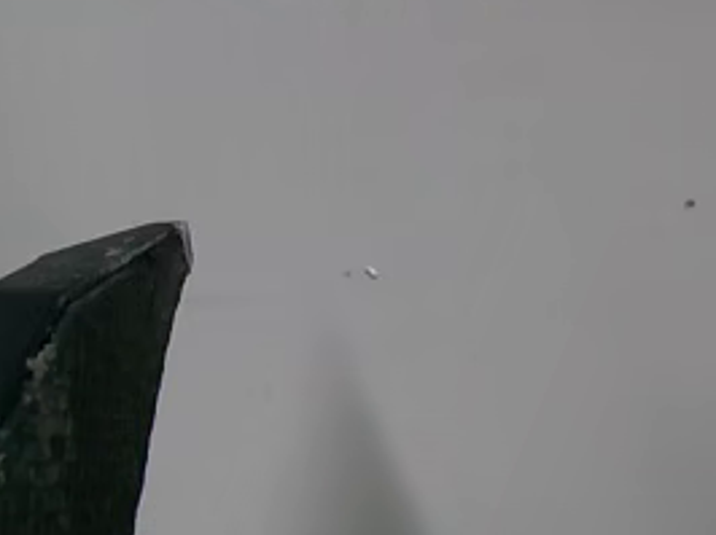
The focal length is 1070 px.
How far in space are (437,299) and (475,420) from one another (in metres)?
0.02

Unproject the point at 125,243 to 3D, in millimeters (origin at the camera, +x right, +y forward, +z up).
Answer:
(-20, 96, 2)

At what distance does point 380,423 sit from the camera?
14.3cm

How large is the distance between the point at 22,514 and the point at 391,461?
0.07 metres

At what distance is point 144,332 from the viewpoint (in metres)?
0.09

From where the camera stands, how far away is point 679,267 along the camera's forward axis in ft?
0.47

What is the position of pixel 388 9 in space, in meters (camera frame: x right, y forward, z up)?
(0.005, 0.180, 0.044)

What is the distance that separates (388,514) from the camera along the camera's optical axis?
13.7 centimetres

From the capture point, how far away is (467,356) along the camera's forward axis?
0.14 meters

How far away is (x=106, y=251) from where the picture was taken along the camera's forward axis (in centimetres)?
9.2

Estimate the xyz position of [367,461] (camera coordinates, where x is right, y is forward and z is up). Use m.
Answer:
(0.001, 0.141, -0.025)

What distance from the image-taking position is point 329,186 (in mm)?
164

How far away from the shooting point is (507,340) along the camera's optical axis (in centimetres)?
14.4

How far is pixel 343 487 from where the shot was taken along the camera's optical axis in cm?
13.9
